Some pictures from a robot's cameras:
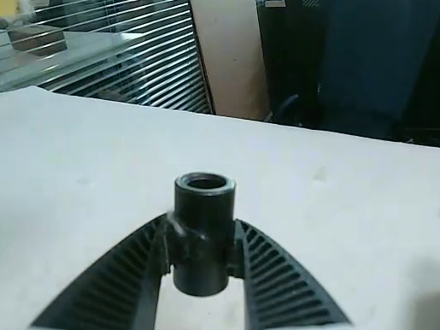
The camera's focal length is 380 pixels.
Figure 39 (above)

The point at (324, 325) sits three inches from the camera.
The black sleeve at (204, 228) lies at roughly five inches from the camera.
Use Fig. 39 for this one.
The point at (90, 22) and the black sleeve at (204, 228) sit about thirty-five inches from each other.
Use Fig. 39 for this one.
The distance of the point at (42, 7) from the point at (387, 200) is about thirty-one inches.
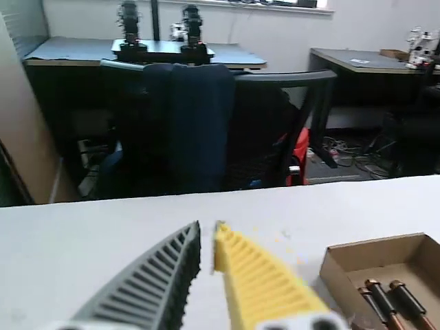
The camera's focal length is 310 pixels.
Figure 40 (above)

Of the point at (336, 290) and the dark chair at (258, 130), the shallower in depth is the point at (336, 290).
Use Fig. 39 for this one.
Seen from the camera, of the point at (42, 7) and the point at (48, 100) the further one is the point at (42, 7).
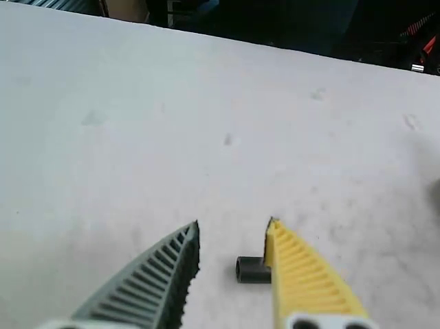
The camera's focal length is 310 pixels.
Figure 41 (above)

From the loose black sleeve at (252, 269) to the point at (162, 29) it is thirteen inches.
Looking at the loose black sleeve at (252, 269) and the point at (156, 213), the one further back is the point at (156, 213).
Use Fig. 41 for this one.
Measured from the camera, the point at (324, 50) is seventeen inches away.
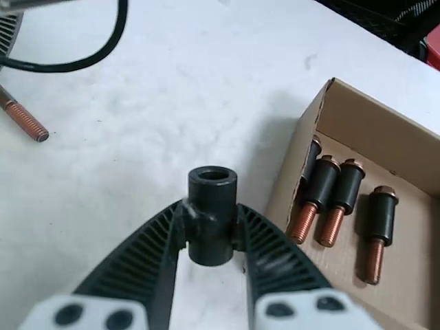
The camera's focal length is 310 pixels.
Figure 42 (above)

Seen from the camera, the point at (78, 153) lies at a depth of eight inches.
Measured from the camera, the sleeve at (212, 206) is five inches away.
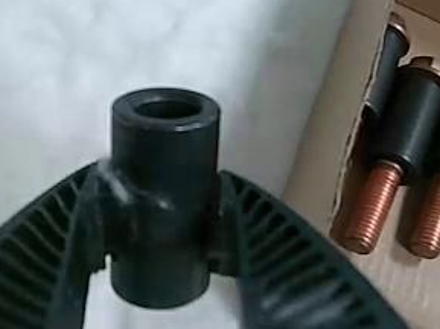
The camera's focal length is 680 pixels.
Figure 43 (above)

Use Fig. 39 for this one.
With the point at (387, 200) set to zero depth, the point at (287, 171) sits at two inches.
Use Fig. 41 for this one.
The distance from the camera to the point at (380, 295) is eight inches.
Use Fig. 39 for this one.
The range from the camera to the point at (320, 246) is eleven inches.
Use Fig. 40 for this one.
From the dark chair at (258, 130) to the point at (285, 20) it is sixty-four inches.
